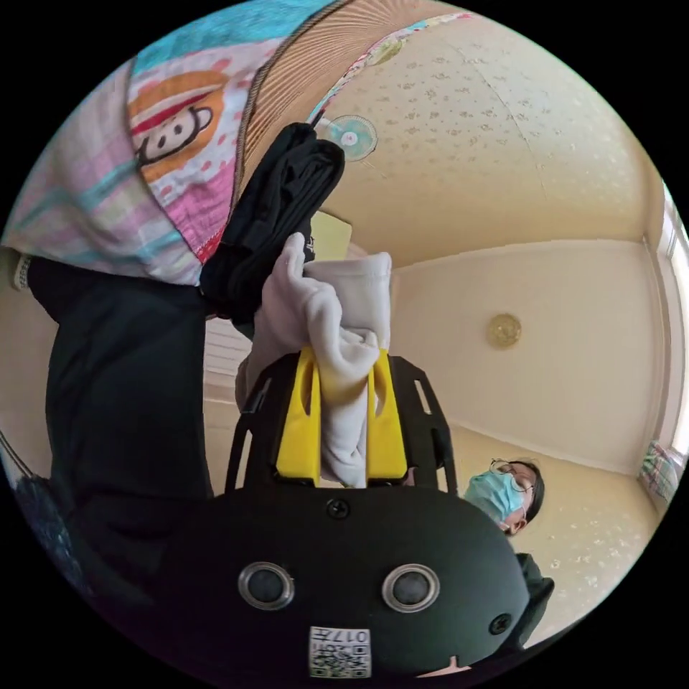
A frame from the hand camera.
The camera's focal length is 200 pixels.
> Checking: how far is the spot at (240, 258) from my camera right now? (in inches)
13.0 inches
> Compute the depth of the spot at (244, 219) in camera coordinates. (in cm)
30.4 centimeters
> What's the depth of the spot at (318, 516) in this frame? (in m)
0.045 meters
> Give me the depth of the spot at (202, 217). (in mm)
170 millimeters
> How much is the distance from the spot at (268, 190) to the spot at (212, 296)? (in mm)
234 millimeters
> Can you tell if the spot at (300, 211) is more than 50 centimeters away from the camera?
no
